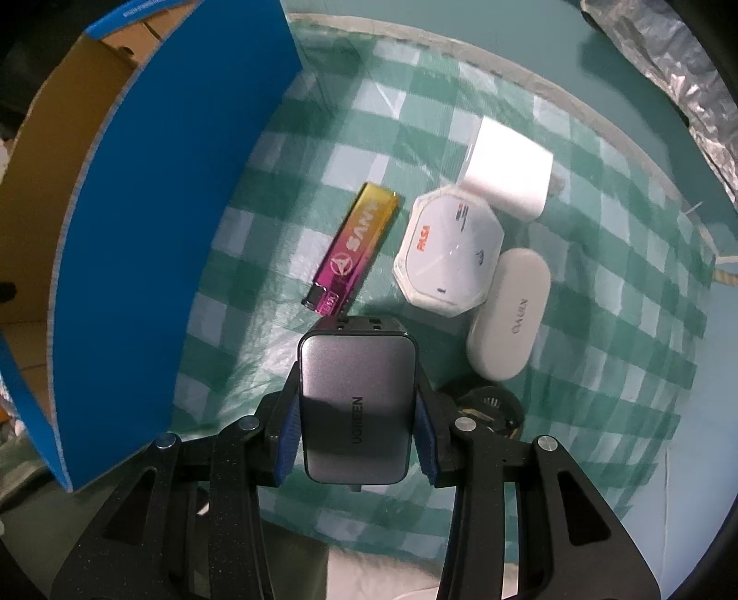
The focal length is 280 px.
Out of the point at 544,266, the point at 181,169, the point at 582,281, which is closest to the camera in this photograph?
the point at 181,169

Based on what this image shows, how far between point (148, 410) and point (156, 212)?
12.7cm

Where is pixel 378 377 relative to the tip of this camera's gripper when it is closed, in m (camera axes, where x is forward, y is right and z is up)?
(-0.034, 0.006, 0.009)

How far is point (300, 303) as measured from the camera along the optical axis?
16.5 centimetres

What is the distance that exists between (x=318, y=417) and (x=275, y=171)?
5.80 inches

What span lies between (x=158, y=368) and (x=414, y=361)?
0.157 metres

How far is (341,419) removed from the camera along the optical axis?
94mm

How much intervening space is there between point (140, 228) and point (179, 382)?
12.2cm

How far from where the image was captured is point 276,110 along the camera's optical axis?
164 mm

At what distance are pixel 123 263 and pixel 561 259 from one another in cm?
24.7

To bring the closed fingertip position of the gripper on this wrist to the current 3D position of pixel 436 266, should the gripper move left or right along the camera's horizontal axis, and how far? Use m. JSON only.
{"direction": "right", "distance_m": 0.038}

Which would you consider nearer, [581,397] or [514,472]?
[514,472]

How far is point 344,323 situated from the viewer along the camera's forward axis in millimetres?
111

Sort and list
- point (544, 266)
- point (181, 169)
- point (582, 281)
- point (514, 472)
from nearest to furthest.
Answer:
point (514, 472) → point (181, 169) → point (544, 266) → point (582, 281)

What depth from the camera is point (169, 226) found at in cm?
12.0

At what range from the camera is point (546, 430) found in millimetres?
154

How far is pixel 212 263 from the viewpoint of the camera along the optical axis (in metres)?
0.168

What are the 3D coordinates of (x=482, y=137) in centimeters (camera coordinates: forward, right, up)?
(12.9, 6.9, 8.9)

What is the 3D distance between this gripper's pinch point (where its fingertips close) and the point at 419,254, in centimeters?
6.7

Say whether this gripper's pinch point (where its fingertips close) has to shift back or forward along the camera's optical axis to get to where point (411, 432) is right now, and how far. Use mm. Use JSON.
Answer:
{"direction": "back", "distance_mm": 33}

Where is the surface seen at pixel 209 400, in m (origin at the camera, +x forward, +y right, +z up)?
(0.170, -0.103, -0.071)

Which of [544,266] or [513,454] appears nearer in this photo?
[513,454]

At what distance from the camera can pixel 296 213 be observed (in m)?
0.164

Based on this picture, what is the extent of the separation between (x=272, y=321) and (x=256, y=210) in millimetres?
70

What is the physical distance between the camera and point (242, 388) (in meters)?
0.168

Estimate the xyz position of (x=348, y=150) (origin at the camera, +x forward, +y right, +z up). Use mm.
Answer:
(161, -6, 93)
